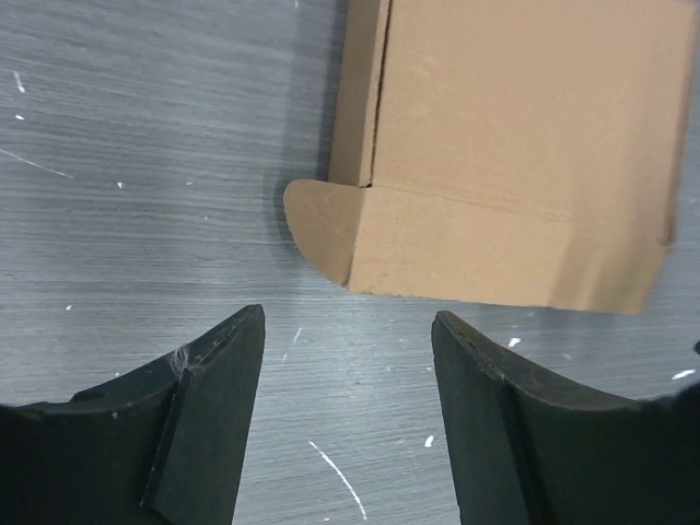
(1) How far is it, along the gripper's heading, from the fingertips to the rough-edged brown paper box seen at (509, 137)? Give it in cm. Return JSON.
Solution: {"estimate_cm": 14.4}
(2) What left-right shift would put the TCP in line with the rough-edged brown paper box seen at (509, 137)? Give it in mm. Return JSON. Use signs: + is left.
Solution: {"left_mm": -98}
